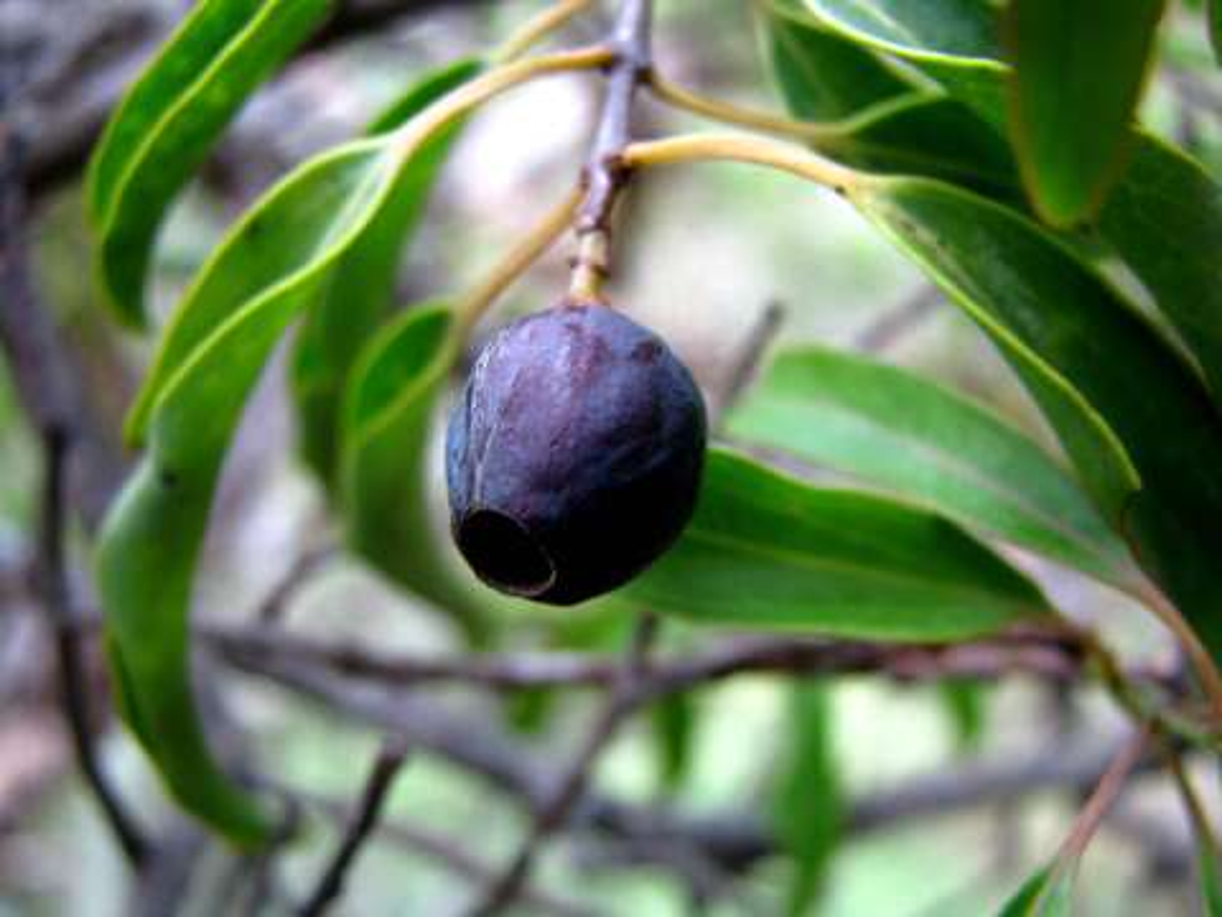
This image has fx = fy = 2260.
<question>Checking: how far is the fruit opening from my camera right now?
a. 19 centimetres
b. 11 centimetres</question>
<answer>b</answer>
